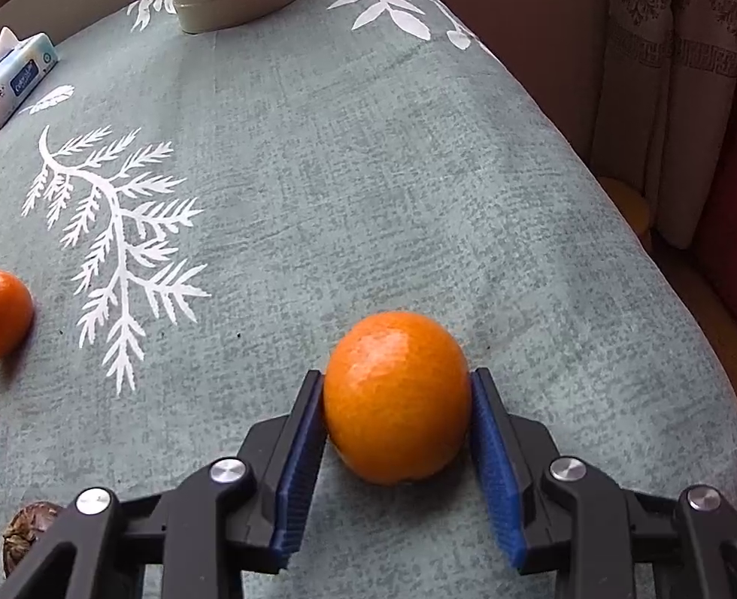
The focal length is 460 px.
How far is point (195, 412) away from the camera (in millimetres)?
140

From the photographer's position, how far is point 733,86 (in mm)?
559

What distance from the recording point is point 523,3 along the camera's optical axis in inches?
25.08

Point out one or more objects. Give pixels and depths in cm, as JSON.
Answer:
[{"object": "smooth orange", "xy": [397, 406], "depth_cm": 9.8}]

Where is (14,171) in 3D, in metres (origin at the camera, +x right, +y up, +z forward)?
(-0.275, 0.090, 0.269)

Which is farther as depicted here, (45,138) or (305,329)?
(45,138)

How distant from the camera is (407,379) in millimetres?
100

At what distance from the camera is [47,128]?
28.6 cm

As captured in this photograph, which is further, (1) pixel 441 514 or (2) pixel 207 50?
(2) pixel 207 50

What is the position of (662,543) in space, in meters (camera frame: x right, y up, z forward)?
(0.049, -0.044, 0.060)

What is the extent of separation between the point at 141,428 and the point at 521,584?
0.12m

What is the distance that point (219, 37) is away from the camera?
301 millimetres

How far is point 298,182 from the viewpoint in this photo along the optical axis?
0.619 ft

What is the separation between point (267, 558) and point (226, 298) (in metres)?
0.11

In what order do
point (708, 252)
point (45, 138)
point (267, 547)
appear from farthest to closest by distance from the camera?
point (708, 252)
point (45, 138)
point (267, 547)

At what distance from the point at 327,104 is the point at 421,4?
0.429 ft

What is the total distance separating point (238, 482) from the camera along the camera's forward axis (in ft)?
0.25

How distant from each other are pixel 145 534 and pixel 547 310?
11.6cm
